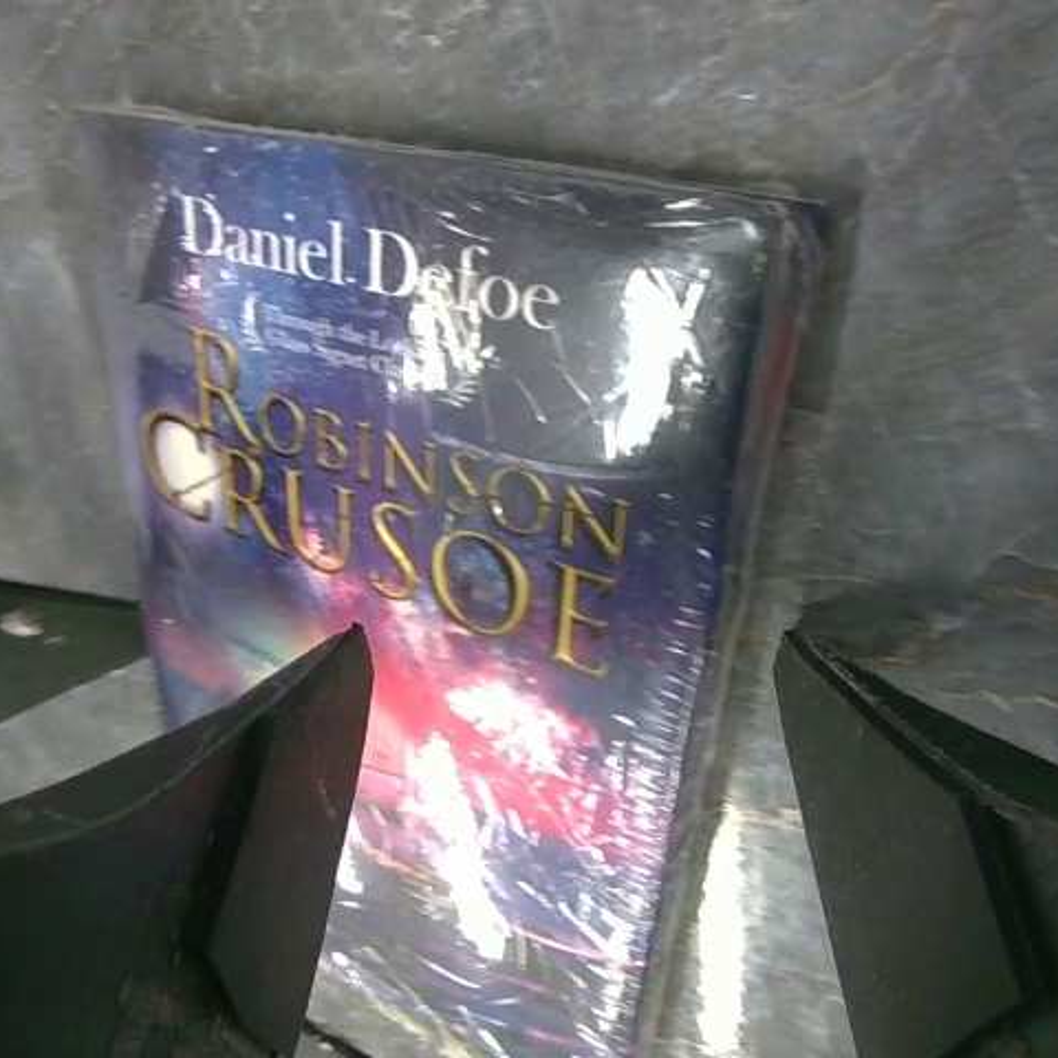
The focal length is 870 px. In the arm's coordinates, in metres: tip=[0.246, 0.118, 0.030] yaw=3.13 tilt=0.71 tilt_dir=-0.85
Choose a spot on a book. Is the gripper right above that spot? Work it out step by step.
Book: at (450, 402)
Spot straight below the gripper: (580, 646)
Offset right in the image ~ -0.024 m
Offset up in the image ~ 0.041 m
Image right, in the arm's axes = (cos(yaw), sin(yaw)) = (cos(3.13), sin(3.13)) = (-1.000, 0.012)
Image up, in the arm's axes = (-sin(yaw), cos(yaw)) = (-0.012, -1.000)
Move = offset right * image right + offset up * image up = -0.024 * (-1.000, 0.012) + 0.041 * (-0.012, -1.000) = (0.024, -0.041) m
Target = tip + move = (0.246, 0.118) + (0.024, -0.041) = (0.270, 0.077) m
Length of the move = sqrt(0.024**2 + (-0.041)**2) = 0.048 m
Lined up (within 0.02 m)? 0.048 >= 0.02, so no
